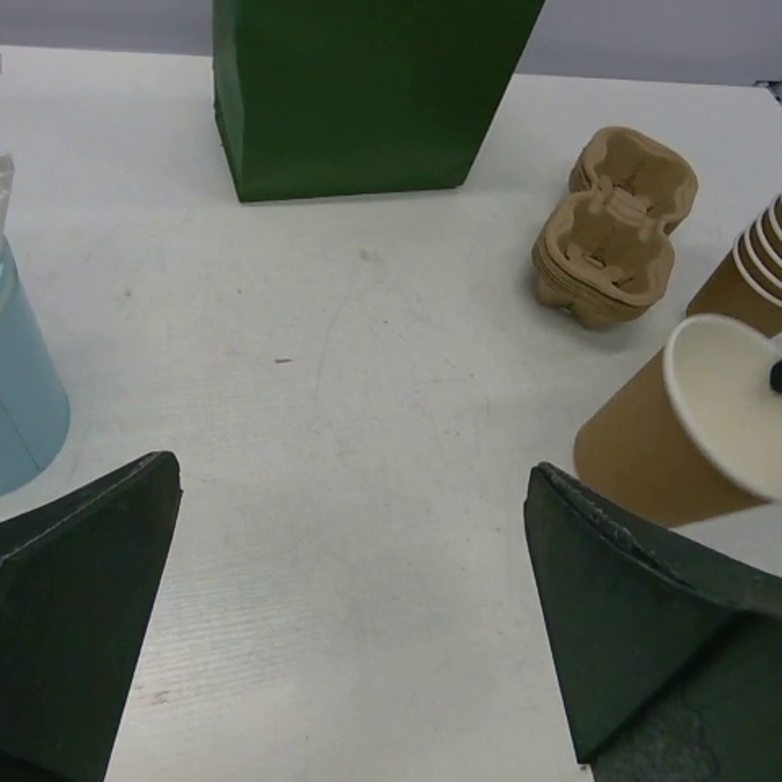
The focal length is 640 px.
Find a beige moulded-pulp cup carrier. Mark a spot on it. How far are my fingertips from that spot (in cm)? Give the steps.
Where the fingertips would meet: pixel (349, 472), depth ~ 14.9 cm
Beige moulded-pulp cup carrier: pixel (613, 227), depth ~ 54.0 cm
Ahead = object depth - fingertip depth = 54.0 - 14.9 = 39.1 cm
Right of the fingertips ~ 21.0 cm
Down from the fingertips ~ -16.2 cm
Straight-line distance = sqrt(ahead**2 + right**2 + down**2) = sqrt(39.1**2 + 21.0**2 + (-16.2)**2) = 47.2 cm
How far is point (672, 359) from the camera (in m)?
0.273
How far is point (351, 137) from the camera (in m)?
0.502
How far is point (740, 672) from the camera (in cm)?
6.1
